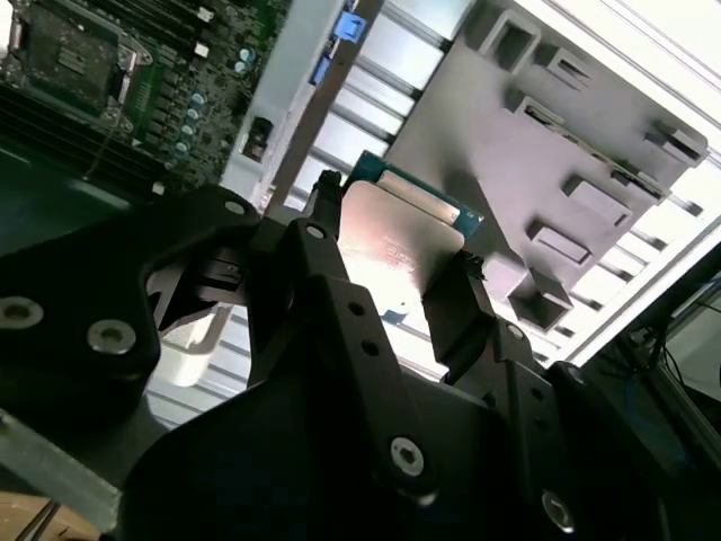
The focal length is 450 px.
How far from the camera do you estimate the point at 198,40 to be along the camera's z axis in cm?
31.0

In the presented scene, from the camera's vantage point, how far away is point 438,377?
0.497 metres

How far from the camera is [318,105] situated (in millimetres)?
335

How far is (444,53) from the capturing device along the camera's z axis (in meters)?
0.330

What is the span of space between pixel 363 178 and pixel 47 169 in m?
0.344

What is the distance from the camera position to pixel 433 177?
37.3 centimetres

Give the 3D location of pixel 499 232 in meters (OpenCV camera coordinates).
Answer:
(0.089, -0.022, 0.281)

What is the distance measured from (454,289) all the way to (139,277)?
0.092 meters

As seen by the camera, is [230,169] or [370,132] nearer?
[230,169]

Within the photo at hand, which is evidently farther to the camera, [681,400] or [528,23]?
[681,400]

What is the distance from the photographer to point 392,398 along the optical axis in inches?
2.75

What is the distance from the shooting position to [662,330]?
1.188 m

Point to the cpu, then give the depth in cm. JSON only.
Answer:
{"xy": [394, 242], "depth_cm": 14.1}

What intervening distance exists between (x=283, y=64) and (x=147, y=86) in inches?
7.98

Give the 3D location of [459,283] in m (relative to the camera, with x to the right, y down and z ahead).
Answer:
(0.031, 0.005, 0.138)

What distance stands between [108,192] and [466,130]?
0.983ft

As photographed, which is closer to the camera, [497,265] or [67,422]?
[67,422]

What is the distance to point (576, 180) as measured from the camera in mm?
363
